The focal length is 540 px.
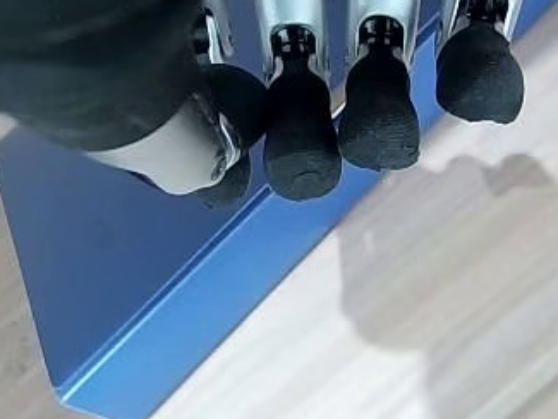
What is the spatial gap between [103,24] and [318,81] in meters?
0.075

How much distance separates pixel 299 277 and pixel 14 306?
18.1cm

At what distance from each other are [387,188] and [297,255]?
0.050 m

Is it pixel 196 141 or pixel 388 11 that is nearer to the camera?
pixel 196 141

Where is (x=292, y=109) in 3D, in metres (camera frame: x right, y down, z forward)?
(0.003, -0.022, 0.114)

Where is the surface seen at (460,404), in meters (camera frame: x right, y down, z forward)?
(0.063, 0.067, 0.195)

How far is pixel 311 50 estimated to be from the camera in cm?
12.0

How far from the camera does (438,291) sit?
213mm

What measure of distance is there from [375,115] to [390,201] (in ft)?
0.447

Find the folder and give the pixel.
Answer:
(155,267)

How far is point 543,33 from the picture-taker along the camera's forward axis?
246 millimetres

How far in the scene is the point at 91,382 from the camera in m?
0.211

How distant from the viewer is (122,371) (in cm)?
21.8

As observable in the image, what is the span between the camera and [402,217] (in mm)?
233

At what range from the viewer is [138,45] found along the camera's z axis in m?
0.055

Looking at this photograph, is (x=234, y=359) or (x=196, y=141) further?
(x=234, y=359)

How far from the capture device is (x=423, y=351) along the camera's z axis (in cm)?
20.7

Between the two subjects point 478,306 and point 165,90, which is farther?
point 478,306
